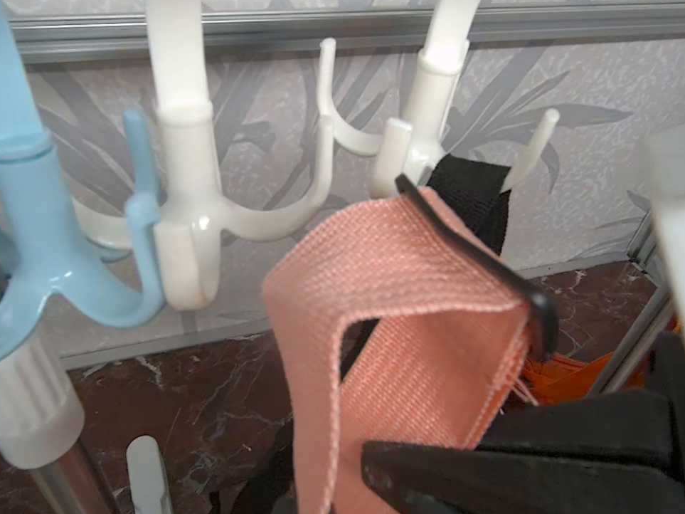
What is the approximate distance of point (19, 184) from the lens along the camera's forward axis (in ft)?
0.351

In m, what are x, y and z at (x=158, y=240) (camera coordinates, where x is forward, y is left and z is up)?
(0.110, 0.044, 0.004)

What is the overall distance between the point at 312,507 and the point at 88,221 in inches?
3.89

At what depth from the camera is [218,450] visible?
54.6cm

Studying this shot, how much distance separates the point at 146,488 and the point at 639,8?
0.734 meters

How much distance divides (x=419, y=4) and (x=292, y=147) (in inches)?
7.89

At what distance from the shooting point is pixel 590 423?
0.127 metres

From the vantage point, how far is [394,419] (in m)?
0.145

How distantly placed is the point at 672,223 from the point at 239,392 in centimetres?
58.5

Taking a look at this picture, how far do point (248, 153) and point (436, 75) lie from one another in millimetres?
424

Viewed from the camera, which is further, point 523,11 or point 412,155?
point 523,11

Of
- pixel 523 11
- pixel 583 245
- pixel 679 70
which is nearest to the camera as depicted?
pixel 523 11

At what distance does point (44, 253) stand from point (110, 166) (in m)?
0.435

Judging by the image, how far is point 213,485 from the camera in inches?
20.29

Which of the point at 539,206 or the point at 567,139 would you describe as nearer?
the point at 567,139

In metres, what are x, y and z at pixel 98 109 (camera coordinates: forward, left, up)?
(0.464, 0.248, 0.140)

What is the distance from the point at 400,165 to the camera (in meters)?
0.173

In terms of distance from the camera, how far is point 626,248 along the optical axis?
0.932 m

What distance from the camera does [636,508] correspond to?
0.106 metres

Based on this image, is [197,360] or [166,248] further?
[197,360]

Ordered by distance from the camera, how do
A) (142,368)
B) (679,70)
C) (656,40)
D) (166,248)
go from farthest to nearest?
1. (679,70)
2. (656,40)
3. (142,368)
4. (166,248)

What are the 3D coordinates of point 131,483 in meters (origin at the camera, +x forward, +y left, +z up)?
(0.466, 0.212, -0.212)

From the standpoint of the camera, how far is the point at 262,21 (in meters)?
0.439
